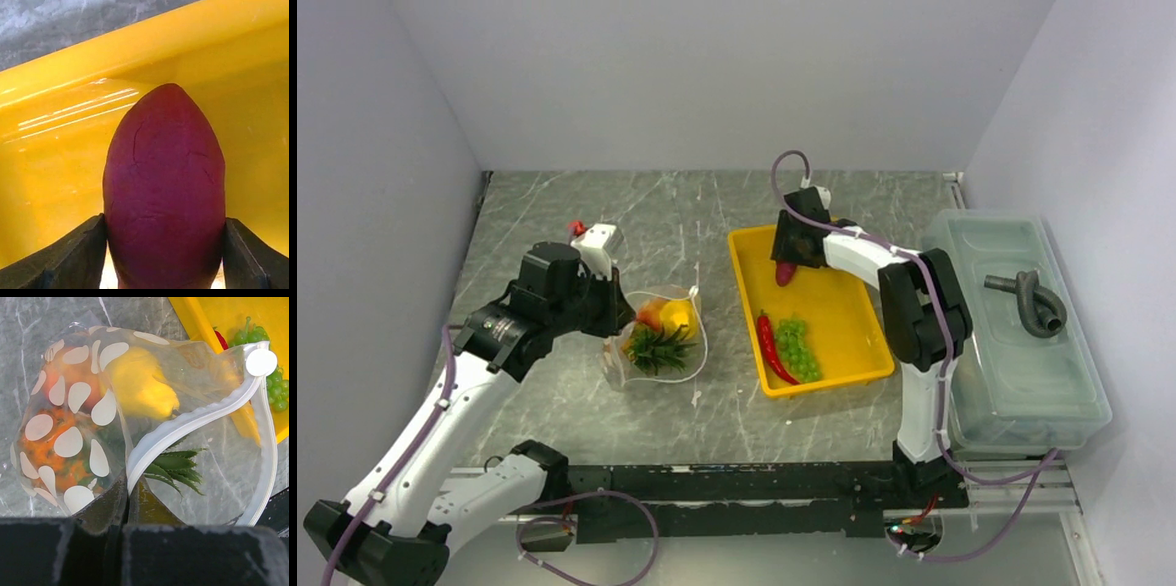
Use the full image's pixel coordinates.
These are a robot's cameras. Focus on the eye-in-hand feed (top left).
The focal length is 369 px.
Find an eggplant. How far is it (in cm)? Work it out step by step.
Location: (163, 189)
Edge pixels: (104, 215), (225, 213)
Size in pixels = sqrt((225 - 104)**2 + (215 - 213)**2) = 121 px
Actual size ~ 4.1 cm
Distance = focal length * actual size / size in pixels = 369 * 4.1 / 121 = 12.5 cm
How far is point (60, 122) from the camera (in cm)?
17.4
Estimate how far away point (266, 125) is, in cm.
15.7
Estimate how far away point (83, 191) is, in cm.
17.9
